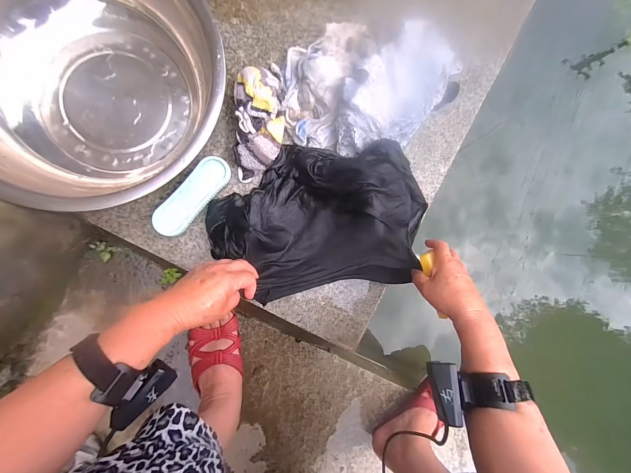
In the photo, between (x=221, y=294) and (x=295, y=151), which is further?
(x=295, y=151)

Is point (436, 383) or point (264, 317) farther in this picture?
point (264, 317)

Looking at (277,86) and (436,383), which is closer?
(436,383)

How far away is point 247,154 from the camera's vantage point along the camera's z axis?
1.461 feet

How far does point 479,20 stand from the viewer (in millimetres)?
551

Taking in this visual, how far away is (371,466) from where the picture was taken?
1.987ft

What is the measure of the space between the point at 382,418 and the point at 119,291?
2.025 ft

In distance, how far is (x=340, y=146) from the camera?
0.491m

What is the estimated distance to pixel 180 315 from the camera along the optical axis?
0.314 metres

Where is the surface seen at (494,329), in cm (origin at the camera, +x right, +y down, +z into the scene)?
(23.3, 12.1, 34.7)

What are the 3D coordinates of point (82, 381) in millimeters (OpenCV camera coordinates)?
(-218, 136, 248)

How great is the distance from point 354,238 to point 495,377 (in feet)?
0.895

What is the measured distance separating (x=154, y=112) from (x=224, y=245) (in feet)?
0.865

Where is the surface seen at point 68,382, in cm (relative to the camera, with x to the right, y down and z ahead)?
(-22.6, 13.4, 24.3)

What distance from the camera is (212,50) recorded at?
1.245ft

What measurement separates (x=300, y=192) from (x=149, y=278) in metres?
0.332

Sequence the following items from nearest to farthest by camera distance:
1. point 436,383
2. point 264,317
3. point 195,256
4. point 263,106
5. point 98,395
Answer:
point 98,395 < point 436,383 < point 263,106 < point 195,256 < point 264,317

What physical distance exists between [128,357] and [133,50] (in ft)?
1.625

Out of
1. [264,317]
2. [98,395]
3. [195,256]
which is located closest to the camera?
[98,395]

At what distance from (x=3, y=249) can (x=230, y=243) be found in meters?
0.270

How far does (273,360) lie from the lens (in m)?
0.560

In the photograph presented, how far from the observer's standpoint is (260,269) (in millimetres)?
455

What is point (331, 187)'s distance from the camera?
18.17 inches
